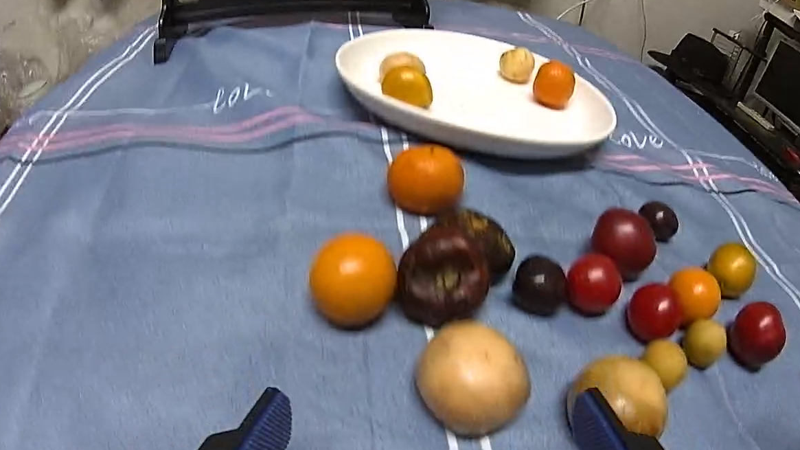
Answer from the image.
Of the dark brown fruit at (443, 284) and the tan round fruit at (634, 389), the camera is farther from the dark brown fruit.
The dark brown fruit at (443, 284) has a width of 4.4 centimeters.
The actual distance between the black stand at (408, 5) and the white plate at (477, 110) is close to 28.3 centimeters.
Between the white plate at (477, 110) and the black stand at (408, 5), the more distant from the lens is the black stand.
